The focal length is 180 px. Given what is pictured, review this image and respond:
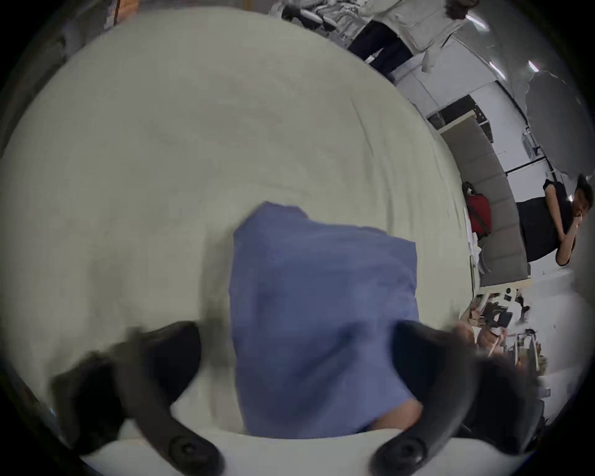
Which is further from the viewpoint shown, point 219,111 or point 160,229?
point 219,111

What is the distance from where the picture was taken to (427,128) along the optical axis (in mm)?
679

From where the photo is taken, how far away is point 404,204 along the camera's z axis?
283mm

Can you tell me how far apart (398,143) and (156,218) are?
49.0cm

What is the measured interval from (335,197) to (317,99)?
0.20 m

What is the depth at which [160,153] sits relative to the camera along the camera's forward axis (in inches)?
4.89

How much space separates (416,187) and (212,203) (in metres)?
0.41

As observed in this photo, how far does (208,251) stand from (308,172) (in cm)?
13.7

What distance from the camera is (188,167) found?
13.6cm

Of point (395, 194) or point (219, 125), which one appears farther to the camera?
point (395, 194)

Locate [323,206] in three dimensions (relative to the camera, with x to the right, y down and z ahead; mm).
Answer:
(29, -36, 194)

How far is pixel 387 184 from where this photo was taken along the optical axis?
0.881 feet

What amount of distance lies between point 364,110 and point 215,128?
0.34 metres

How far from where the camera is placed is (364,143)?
0.27 m

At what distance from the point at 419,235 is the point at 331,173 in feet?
0.73

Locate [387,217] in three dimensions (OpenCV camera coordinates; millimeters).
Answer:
(136, -33, 246)

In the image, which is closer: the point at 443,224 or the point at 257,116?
the point at 257,116

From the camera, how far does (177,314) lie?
0.362 ft

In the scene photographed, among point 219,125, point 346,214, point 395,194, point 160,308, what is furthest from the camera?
point 395,194

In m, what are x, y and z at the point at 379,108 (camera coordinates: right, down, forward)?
(0.227, -0.360, 0.368)

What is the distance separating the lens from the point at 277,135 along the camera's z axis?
18.7 cm

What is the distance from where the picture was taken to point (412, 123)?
515mm

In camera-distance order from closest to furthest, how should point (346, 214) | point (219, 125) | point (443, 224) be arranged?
point (219, 125), point (346, 214), point (443, 224)
